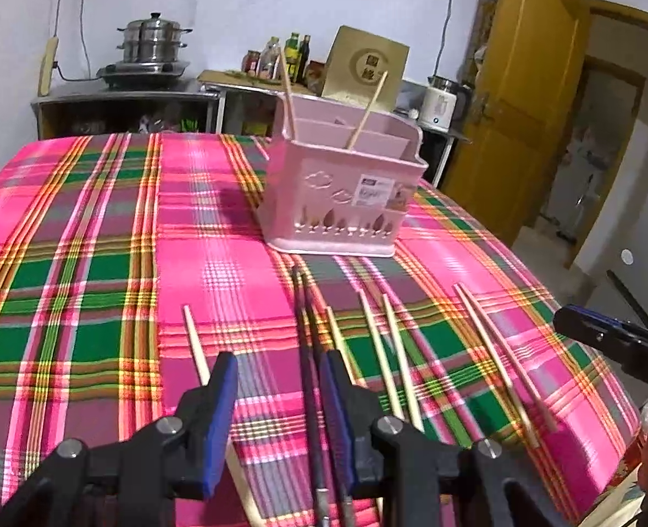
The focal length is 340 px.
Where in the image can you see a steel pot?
(152, 43)

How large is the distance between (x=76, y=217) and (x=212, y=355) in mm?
231

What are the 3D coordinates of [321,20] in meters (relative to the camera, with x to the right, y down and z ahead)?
(0.031, -1.179, 1.334)

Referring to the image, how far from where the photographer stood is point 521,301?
378 mm

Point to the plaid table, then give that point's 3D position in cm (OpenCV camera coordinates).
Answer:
(61, 280), at (-21.1, 1.3, 21.4)

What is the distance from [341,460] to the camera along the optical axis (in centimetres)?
7.8

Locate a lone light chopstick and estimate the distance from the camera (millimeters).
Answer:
[194,344], 212 millimeters

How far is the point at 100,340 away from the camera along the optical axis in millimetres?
188

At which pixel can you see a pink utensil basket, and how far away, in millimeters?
(339,192), 309 millimeters

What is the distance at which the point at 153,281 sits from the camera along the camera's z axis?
247 millimetres

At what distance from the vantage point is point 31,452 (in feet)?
0.36

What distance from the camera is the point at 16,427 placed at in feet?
0.38

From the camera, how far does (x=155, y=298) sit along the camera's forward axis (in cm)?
23.3

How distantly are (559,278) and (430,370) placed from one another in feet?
9.36

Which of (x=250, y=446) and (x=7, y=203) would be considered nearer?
(x=250, y=446)

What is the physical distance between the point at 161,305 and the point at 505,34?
70.96 inches

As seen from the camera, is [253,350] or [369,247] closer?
[253,350]

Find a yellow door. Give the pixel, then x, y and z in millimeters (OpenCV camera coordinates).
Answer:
(518, 98), at (1052, -854, 1409)

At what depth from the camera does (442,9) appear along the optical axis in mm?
1381

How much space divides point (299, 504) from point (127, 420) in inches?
4.21

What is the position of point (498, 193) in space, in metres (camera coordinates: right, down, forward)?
(1.034, -0.408, 1.765)

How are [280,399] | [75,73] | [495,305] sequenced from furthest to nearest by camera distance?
[75,73] > [495,305] > [280,399]
